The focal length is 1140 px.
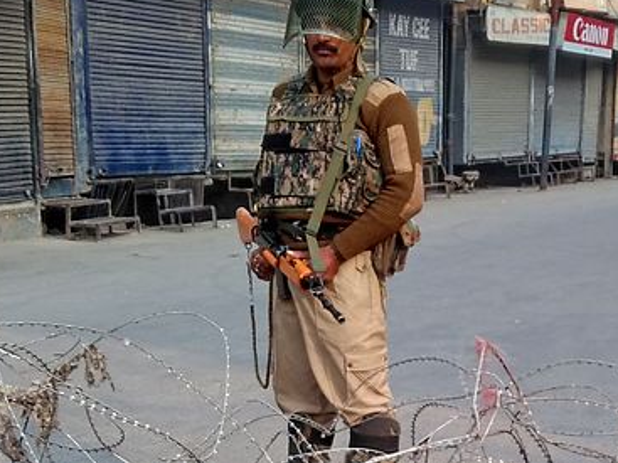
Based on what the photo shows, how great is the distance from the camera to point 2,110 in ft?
43.4

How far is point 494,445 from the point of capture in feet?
17.2

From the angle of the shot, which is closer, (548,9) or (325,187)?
(325,187)

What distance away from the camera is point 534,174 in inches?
944

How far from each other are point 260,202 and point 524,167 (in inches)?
806

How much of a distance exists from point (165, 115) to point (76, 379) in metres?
9.13

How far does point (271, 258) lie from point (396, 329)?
13.1 feet

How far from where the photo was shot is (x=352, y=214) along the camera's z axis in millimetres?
3934

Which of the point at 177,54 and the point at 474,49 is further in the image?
the point at 474,49

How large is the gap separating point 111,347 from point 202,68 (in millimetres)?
9193

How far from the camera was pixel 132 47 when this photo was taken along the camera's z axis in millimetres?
14918

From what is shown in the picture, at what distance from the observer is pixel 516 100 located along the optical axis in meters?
23.7

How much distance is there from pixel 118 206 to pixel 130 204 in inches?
9.2

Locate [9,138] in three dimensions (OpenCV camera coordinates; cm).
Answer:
(-322, -100, 1326)

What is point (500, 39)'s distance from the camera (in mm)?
22101

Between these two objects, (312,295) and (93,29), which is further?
(93,29)

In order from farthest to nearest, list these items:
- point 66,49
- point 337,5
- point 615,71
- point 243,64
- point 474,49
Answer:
point 615,71
point 474,49
point 243,64
point 66,49
point 337,5

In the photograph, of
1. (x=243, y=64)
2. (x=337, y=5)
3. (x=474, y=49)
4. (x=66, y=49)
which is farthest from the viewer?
(x=474, y=49)

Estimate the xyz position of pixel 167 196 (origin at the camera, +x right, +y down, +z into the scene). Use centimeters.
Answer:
(-175, -44, 1496)

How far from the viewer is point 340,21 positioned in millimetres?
3828

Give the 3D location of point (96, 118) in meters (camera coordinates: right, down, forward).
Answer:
(-2.51, -1.35, 14.49)

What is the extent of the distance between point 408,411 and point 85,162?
30.3 feet

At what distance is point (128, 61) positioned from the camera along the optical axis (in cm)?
1488
